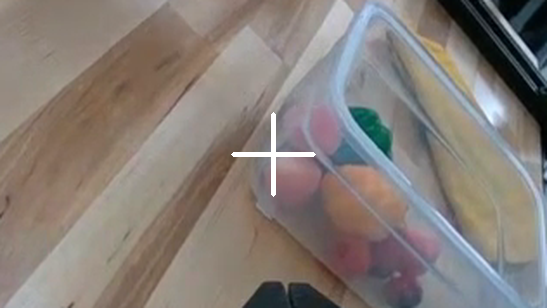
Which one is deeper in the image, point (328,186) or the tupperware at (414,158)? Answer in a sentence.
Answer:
Ranking the tupperware at (414,158) and point (328,186) by depth, the farther comes out as the tupperware at (414,158).
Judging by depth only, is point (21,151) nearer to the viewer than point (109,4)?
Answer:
Yes.
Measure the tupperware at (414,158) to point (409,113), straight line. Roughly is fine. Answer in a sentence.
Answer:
distance from the tupperware at (414,158) to point (409,113) is roughly 63 mm
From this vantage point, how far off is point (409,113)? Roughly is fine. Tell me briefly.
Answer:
The scene depth at point (409,113) is 366 mm.
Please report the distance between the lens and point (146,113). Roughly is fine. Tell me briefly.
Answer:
The distance between the lens and point (146,113) is 285 mm.
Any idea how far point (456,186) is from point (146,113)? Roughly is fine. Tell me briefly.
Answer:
As the crow flies, point (456,186) to point (146,113) is 227 mm.
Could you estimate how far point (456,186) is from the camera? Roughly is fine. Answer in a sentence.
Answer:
By my estimate, point (456,186) is 398 mm from the camera.
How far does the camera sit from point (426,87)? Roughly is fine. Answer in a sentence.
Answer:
The estimated depth of point (426,87) from the camera is 347 mm.
